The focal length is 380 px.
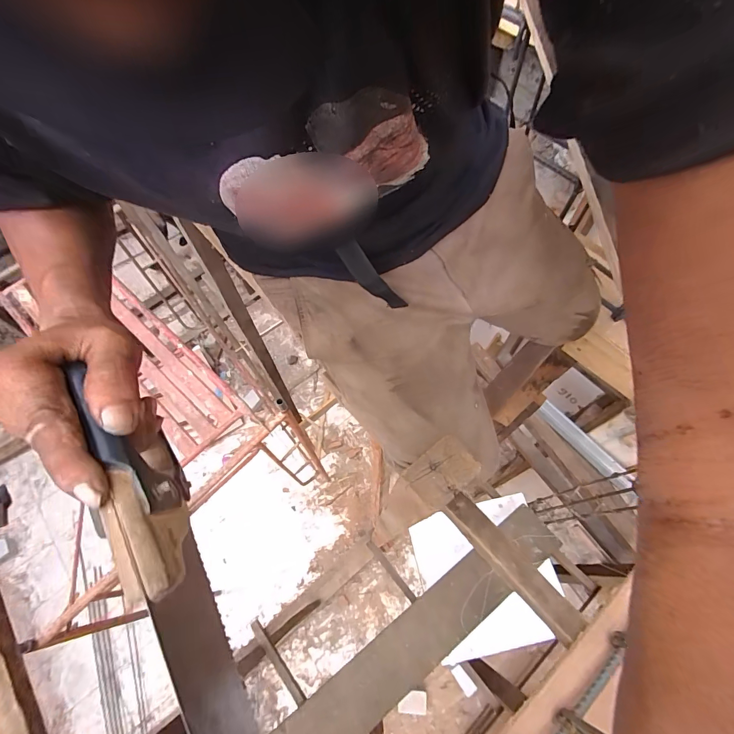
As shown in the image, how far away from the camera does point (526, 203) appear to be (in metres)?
0.48

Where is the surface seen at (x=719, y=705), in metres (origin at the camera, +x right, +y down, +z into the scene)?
(0.061, 0.059, 0.066)

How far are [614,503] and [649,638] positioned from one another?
1.73m

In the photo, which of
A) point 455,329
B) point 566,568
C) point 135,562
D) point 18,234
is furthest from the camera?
point 566,568

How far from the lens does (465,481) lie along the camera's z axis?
1.170 feet

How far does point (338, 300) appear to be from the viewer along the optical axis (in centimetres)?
44.2

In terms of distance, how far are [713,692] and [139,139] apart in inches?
11.79

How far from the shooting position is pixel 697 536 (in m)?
0.08

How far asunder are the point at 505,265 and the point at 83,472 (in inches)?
19.08

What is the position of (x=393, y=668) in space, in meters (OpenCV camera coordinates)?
(0.092, 1.053, 1.330)

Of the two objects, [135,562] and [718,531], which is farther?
[135,562]

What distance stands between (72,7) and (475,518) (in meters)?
0.62

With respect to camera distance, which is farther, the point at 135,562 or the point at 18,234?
the point at 18,234

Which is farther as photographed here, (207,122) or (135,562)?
(207,122)

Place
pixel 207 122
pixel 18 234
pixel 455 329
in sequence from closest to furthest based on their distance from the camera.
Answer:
1. pixel 207 122
2. pixel 18 234
3. pixel 455 329

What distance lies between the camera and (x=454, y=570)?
55.57 inches

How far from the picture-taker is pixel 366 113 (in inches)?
7.35

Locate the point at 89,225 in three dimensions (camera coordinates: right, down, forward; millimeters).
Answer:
(-250, -127, 344)

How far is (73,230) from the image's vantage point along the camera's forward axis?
1.069 feet

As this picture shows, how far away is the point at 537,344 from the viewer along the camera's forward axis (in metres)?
0.67

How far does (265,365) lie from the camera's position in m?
1.82

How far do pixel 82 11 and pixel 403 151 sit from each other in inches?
6.39

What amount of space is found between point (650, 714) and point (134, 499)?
21.2 cm
